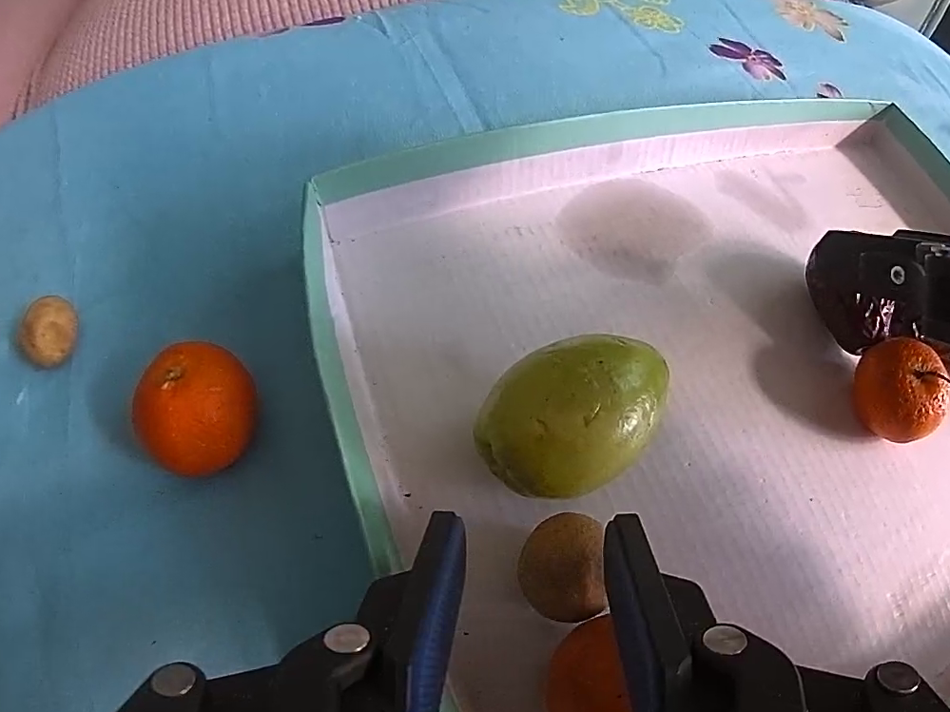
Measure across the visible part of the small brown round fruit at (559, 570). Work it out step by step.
Real span ≈ 2.7 cm
Edges: (557, 513), (562, 623)
Span in pixels = √((562 - 557)² + (623 - 513)²) = 110 px
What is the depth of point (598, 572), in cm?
13.1
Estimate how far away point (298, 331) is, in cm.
17.9
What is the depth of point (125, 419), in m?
0.157
